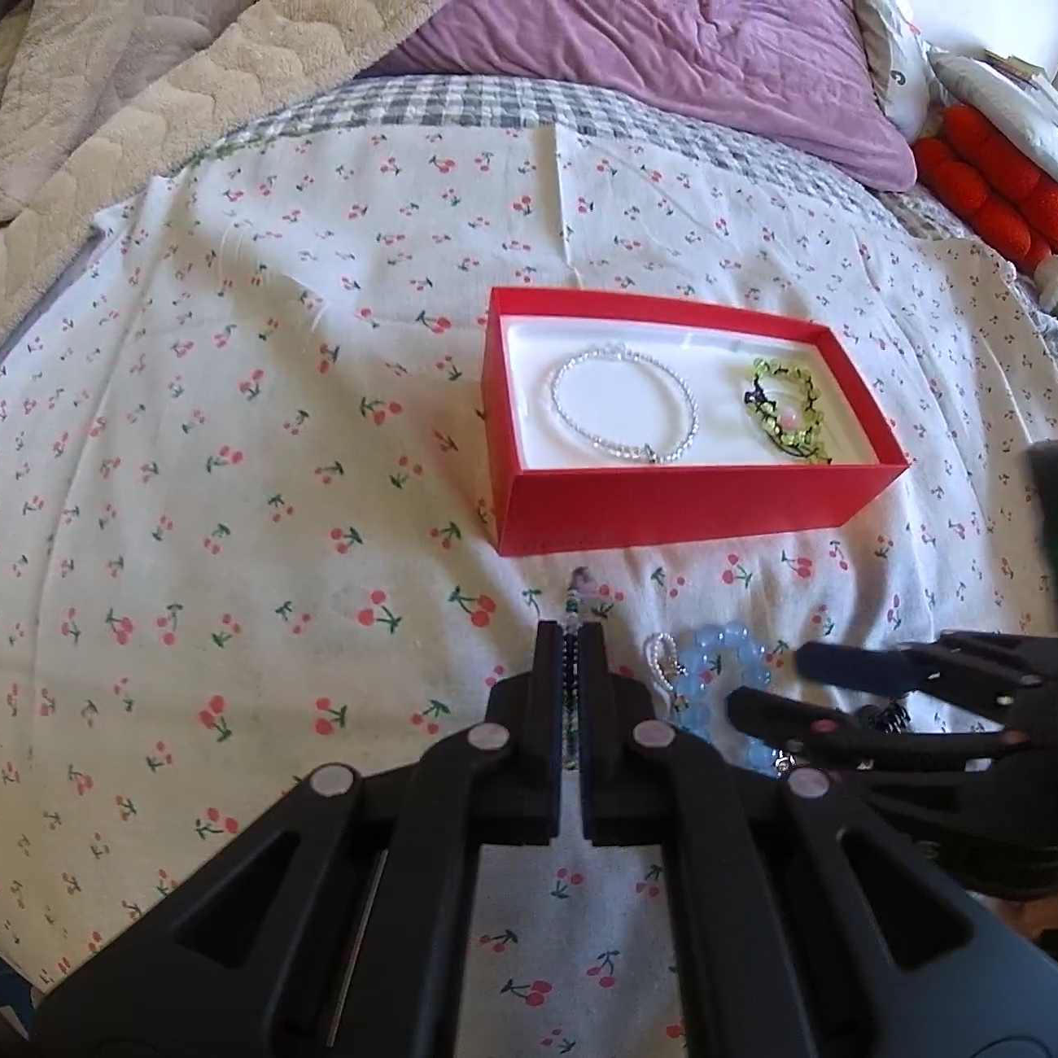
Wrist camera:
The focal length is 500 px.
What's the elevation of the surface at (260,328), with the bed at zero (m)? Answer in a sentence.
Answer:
Its height is 0.000 m.
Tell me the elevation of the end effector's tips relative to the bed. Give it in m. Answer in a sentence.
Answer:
The tips are 0.047 m up.
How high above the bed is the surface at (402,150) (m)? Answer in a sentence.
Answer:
Its height is 0.028 m.
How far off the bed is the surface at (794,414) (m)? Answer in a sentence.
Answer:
It's 0.027 m up.
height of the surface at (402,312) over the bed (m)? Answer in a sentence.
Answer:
Its height is 0.000 m.
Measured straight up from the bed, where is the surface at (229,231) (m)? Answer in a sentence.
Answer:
Its height is 0.017 m.
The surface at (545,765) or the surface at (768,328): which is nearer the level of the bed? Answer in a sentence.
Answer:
The surface at (768,328) is lower.
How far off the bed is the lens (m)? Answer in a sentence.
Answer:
It's 0.177 m up.
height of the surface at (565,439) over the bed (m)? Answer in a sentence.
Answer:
Its height is 0.031 m.
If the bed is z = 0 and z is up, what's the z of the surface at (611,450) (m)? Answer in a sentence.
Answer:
It's 0.032 m up.
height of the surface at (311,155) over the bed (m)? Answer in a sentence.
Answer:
Its height is 0.027 m.
